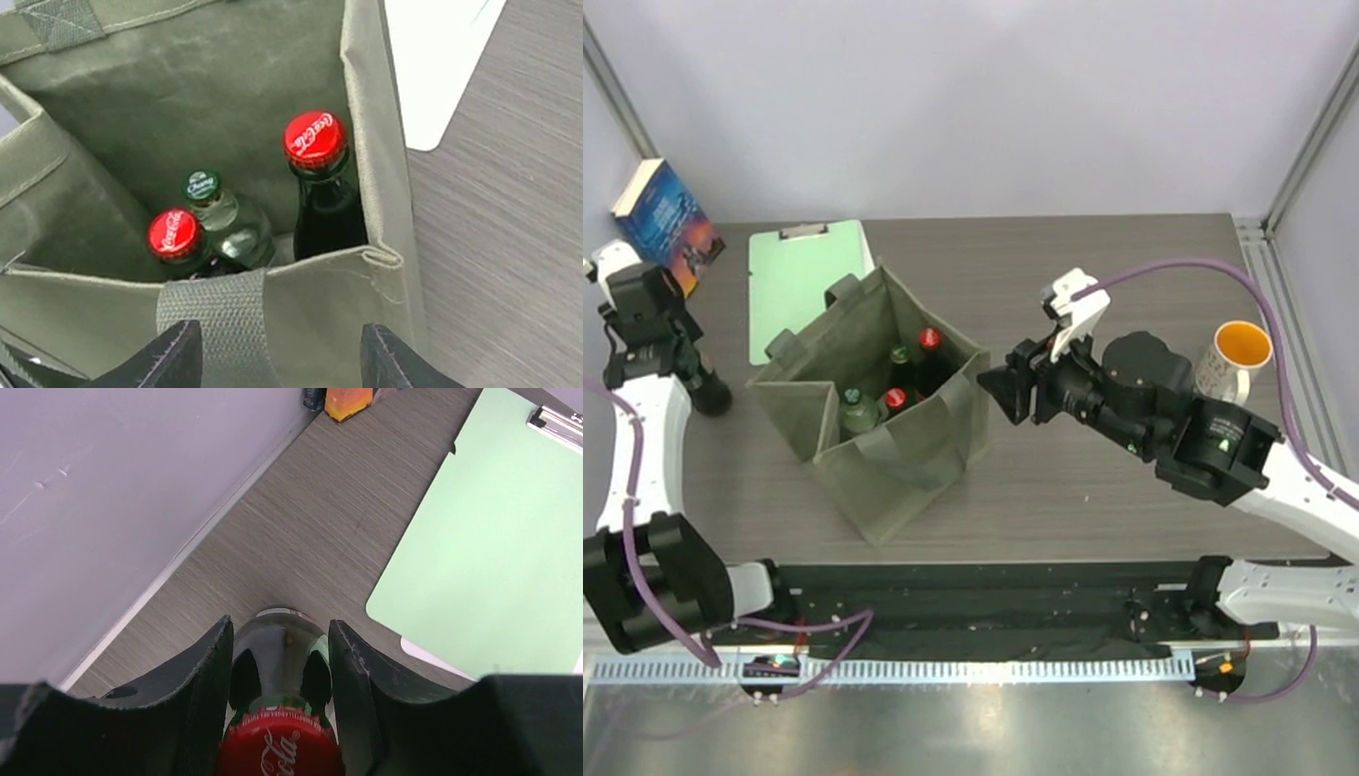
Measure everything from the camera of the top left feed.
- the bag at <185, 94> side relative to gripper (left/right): left
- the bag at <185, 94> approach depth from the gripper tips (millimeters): 247
